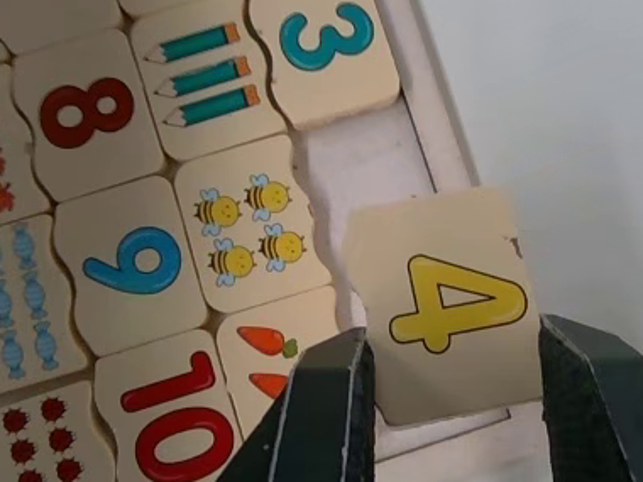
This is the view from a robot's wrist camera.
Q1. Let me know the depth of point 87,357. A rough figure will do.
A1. The depth is 6 in.

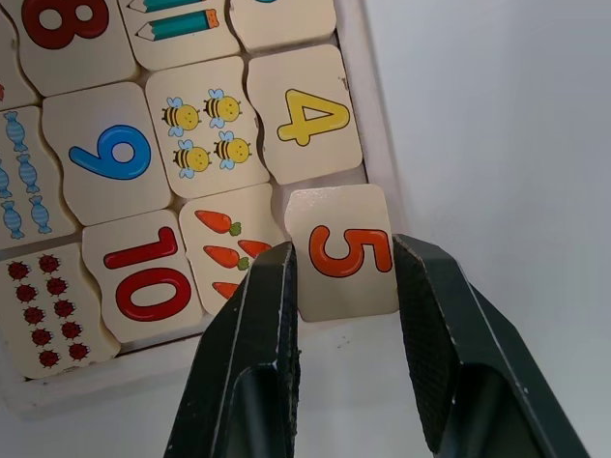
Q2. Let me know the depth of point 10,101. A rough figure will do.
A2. The depth is 4 in.

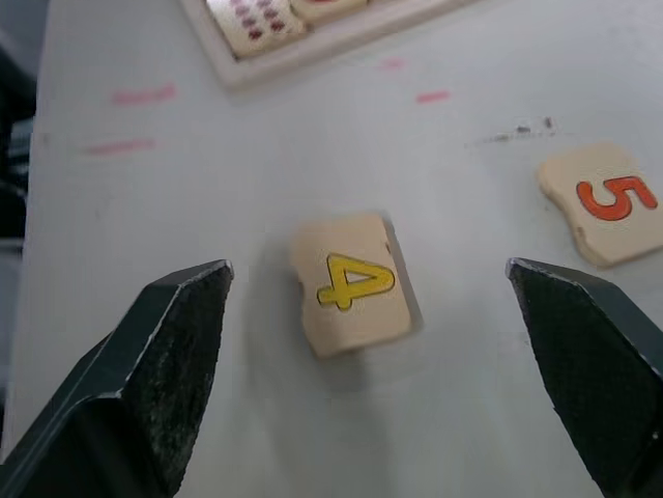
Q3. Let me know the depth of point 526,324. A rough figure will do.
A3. The depth is 4 in.

